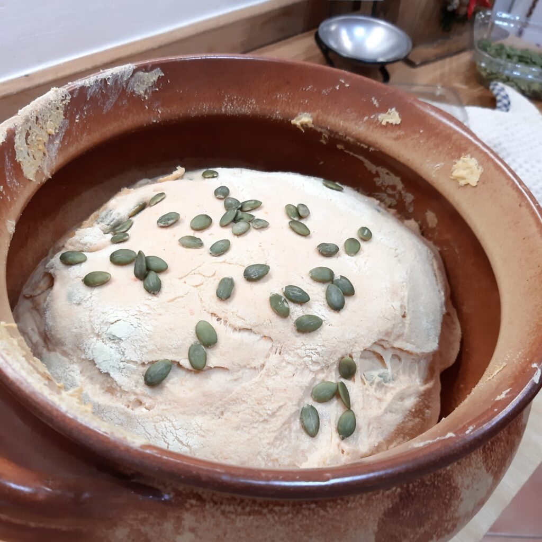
**How long is the green pumpkin seed seen at (x=310, y=420) from one end to the other?**
approx. 1.3cm

**How much jaw opening does the green pumpkin seed seen at (x=310, y=420) require?**
approx. 0.7cm

